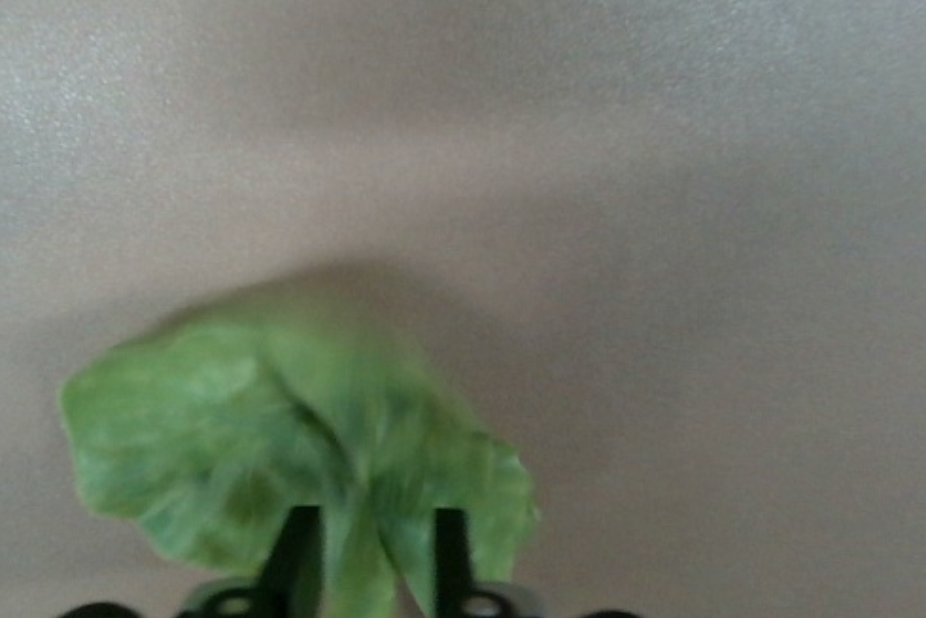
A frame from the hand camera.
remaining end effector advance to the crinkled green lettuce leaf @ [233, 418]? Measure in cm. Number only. 0.5
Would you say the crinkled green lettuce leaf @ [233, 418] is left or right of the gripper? left
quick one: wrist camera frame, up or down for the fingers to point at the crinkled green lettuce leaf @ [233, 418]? up
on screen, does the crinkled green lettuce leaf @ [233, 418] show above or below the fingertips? above
